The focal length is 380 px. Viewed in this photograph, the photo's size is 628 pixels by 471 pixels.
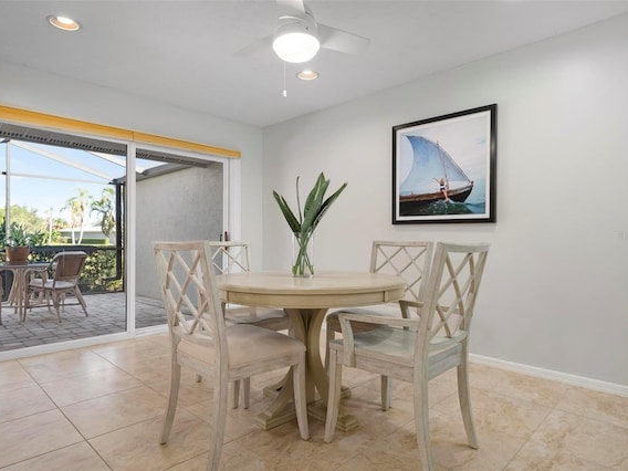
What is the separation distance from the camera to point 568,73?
264cm

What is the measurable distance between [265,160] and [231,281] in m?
3.23

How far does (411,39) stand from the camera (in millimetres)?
2703

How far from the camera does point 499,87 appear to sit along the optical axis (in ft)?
9.64

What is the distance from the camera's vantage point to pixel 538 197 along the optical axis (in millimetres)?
2755

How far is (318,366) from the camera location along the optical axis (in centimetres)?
208

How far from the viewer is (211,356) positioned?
62.1 inches

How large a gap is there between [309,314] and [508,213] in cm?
179

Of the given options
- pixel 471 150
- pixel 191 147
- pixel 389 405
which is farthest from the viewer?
pixel 191 147

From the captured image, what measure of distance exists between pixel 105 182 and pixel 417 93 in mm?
3154

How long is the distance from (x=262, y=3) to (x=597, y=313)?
2857 millimetres

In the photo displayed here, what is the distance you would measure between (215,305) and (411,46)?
2.38 metres

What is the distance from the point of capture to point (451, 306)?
5.45 ft

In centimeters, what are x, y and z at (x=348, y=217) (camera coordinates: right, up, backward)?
(35, 19, -392)

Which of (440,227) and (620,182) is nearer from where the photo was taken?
(620,182)

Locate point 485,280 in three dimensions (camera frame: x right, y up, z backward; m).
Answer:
(1.33, -0.35, -3.00)

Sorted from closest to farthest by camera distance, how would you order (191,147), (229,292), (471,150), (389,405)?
1. (229,292)
2. (389,405)
3. (471,150)
4. (191,147)

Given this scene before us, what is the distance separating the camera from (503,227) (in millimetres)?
2918

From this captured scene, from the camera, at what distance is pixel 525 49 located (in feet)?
9.21

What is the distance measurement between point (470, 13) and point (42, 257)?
4.04 metres

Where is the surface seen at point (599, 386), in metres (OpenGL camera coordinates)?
(1.83, -0.97, -2.51)

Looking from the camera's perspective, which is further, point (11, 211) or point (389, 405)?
point (11, 211)

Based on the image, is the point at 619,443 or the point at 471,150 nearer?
the point at 619,443
